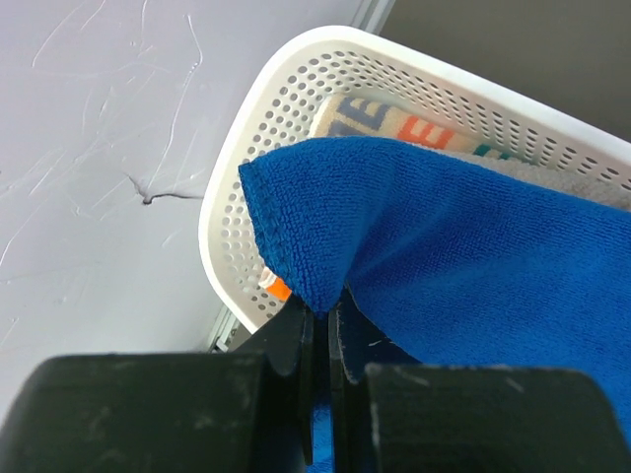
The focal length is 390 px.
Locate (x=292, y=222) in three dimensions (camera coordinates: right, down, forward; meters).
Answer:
(-0.008, -0.004, 0.116)

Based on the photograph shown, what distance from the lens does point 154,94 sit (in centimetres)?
31.0

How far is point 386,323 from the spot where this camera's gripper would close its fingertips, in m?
0.04

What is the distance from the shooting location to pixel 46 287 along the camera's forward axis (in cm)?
33.5

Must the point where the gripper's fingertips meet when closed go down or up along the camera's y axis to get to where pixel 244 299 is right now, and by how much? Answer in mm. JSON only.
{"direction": "down", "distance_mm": 34}

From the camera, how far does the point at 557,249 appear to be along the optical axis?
182 mm

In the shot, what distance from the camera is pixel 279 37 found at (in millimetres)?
363

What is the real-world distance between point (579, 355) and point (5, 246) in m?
0.39

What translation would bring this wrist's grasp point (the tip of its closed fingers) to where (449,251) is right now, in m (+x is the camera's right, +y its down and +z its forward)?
(0.056, -0.013, 0.022)

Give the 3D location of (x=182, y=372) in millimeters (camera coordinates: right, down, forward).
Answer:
(-12, 12, 33)

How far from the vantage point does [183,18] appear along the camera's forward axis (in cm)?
29.2

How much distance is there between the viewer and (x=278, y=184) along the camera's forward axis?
4.60 inches

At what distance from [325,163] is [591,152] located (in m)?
0.16

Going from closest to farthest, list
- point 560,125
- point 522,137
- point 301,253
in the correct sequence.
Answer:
1. point 301,253
2. point 560,125
3. point 522,137

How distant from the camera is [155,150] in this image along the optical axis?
33.8 centimetres

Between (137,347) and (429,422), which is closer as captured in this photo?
(429,422)

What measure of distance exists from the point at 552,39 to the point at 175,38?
28.2 centimetres

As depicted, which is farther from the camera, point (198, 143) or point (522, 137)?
point (198, 143)

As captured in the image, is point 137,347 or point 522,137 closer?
point 522,137

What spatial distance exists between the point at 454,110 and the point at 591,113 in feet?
0.31

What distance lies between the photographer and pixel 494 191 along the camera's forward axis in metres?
0.17

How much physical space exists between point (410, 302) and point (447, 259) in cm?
2.5

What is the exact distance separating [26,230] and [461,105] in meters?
0.34

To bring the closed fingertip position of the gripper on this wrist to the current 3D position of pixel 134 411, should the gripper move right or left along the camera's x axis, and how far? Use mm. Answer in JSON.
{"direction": "left", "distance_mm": 16}

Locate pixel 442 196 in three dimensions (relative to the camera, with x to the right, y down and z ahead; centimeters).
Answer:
(5.1, -1.7, 16.3)

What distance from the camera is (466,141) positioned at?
28.6 cm

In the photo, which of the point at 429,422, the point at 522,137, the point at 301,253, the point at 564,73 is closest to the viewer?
the point at 429,422
